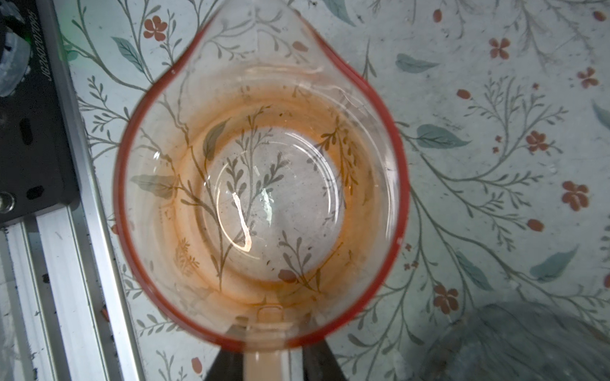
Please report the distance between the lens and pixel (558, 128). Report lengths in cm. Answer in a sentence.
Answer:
In this image, the depth of pixel (558, 128) is roughly 16.8 cm.
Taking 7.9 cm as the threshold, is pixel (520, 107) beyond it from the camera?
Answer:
Yep
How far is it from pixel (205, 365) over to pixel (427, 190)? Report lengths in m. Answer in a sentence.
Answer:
A string stretched from pixel (205, 365) to pixel (427, 190) would measure 0.162 m.
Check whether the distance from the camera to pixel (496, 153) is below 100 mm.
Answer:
Nope
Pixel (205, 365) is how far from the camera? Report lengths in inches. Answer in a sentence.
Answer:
Pixel (205, 365) has a depth from the camera of 5.3 in.
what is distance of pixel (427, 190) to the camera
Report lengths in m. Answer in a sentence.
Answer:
In camera coordinates, pixel (427, 190) has a depth of 0.157 m.
